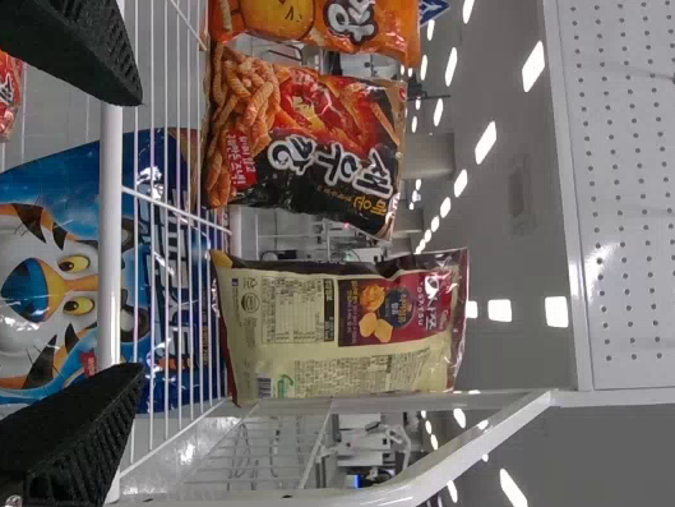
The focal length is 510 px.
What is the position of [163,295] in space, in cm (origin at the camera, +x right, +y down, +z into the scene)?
(-16.5, 4.0, 48.4)

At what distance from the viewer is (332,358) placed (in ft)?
1.51

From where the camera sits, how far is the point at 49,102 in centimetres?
58.2

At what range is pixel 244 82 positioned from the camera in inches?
18.01

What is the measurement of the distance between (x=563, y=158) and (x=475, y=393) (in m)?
0.26

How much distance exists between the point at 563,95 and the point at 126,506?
1.725 ft

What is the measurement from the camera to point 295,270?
0.46m

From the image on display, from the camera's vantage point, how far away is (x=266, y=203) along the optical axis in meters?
0.48

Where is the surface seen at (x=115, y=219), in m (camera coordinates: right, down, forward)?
(-0.126, -0.020, 0.285)

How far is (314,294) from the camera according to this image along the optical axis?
1.482 feet

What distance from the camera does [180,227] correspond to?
488mm

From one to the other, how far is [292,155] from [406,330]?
0.19m

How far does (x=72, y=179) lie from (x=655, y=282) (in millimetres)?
577

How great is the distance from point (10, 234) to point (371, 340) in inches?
12.95

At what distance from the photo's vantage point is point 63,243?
444 mm

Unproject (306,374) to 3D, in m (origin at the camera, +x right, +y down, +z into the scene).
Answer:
(-0.027, 0.109, 0.459)

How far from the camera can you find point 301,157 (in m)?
0.46

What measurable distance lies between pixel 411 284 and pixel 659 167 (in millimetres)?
294
